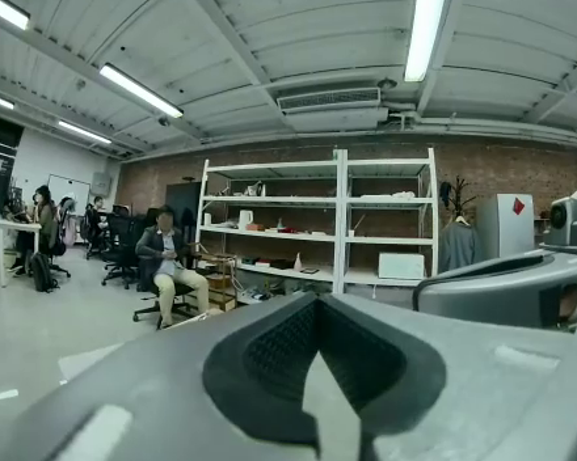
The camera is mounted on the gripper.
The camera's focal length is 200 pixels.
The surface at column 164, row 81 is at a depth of 199.5 centimetres.
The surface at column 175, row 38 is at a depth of 131.5 centimetres.
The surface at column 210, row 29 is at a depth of 109.0 centimetres.
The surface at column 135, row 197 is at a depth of 441.0 centimetres.
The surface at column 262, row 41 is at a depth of 138.8 centimetres.
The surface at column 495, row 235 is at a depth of 143.8 centimetres.
